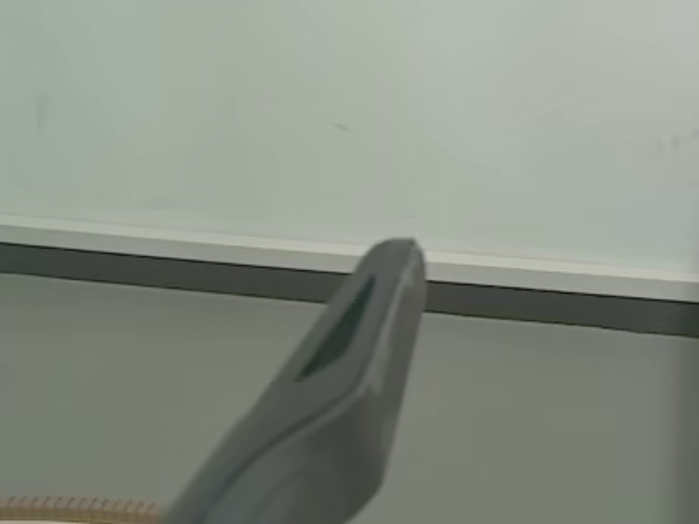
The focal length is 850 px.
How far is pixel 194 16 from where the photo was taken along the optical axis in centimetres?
74.4

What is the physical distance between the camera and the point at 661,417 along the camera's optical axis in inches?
27.24

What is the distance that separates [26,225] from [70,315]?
101 millimetres

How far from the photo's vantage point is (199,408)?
0.799 m

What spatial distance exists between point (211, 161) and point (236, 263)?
0.351 feet

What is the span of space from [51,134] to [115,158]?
0.061 meters

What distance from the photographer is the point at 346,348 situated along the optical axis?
9.6 centimetres

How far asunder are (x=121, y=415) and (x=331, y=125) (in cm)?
30.5

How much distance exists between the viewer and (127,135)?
843 mm

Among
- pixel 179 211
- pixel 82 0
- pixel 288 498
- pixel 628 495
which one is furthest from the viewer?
pixel 179 211

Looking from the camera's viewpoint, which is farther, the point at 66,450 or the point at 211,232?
the point at 211,232

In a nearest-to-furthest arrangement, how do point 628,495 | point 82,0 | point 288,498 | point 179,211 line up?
point 288,498, point 628,495, point 82,0, point 179,211

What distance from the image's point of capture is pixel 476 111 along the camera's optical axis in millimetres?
702

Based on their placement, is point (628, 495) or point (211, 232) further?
point (211, 232)

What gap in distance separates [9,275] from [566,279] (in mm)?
584

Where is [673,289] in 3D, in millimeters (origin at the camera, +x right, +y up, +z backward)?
(285, -27, -726)

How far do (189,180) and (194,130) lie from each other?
2.22 inches

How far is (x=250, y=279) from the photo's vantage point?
899 mm

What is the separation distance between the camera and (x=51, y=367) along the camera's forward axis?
874mm

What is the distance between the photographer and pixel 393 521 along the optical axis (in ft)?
2.178

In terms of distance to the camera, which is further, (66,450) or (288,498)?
(66,450)

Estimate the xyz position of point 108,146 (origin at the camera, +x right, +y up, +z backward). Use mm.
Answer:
(-213, 108, -858)

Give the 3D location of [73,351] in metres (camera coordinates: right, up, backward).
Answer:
(-0.247, -0.081, -0.889)
